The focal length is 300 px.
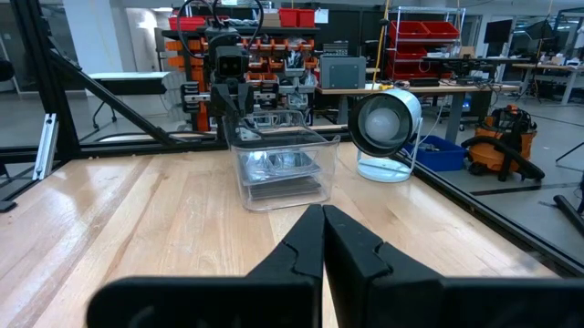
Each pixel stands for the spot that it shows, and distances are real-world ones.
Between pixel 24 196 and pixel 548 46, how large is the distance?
5959mm

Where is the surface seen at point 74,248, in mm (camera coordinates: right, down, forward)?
(-280, 104, 373)

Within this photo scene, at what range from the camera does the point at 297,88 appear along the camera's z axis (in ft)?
7.13

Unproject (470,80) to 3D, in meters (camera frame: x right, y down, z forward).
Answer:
(1.692, -0.824, 2.808)

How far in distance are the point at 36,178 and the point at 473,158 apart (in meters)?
2.90

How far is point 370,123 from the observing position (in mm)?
519

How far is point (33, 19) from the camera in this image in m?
0.57

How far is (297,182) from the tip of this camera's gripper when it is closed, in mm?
404

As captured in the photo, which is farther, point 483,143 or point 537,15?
point 537,15

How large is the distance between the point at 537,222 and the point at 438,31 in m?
2.46

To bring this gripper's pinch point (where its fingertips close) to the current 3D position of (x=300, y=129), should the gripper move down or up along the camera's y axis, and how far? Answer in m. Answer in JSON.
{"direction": "up", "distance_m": 0.093}

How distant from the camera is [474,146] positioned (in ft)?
8.49

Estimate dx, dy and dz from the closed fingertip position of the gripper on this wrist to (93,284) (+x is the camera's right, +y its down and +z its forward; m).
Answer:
(-0.226, 0.109, 0.206)

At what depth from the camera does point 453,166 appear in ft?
8.53

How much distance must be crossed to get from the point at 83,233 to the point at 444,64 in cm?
371.7

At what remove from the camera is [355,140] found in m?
0.53

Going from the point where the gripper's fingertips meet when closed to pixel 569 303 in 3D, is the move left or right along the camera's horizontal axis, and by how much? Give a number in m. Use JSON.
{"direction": "right", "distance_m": 0.023}

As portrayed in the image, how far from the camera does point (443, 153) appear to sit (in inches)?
99.66

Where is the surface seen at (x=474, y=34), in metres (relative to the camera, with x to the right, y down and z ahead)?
(2.616, -1.924, 4.246)

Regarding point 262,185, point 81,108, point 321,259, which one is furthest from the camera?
point 81,108

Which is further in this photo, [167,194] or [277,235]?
[167,194]

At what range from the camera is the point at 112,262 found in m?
0.35

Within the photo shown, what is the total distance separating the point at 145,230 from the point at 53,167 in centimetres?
39.4

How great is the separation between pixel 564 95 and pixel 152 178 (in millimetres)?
6141

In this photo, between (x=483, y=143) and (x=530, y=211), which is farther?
(x=483, y=143)

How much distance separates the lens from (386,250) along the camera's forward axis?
0.230ft

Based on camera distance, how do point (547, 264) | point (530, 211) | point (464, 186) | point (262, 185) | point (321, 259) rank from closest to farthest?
point (321, 259) → point (547, 264) → point (262, 185) → point (530, 211) → point (464, 186)
